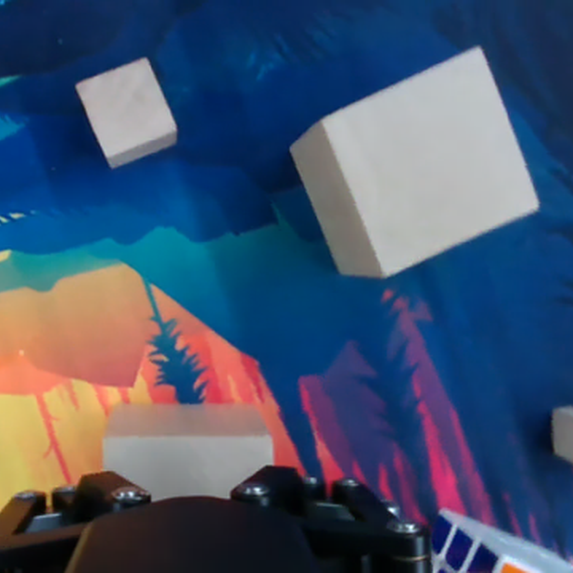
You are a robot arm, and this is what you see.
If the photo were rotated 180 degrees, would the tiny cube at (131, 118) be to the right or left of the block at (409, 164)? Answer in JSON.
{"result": "right"}

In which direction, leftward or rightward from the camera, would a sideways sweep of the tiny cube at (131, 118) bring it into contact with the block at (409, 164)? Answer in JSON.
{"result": "rightward"}

